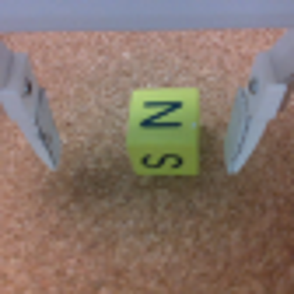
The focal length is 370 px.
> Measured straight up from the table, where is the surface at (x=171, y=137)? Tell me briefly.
Measured up from the table, the surface at (x=171, y=137) is at 1.3 inches.
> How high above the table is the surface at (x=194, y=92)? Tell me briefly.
Relative to the table, the height of the surface at (x=194, y=92) is 1.3 inches.
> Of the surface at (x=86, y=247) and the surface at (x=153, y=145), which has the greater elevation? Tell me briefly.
The one that's higher is the surface at (x=153, y=145).
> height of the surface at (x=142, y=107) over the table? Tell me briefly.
Relative to the table, the height of the surface at (x=142, y=107) is 1.3 inches.
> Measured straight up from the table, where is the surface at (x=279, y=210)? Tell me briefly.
Relative to the table, the height of the surface at (x=279, y=210) is 0.0 inches.
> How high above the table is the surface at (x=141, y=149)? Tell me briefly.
Relative to the table, the height of the surface at (x=141, y=149) is 1.1 inches.
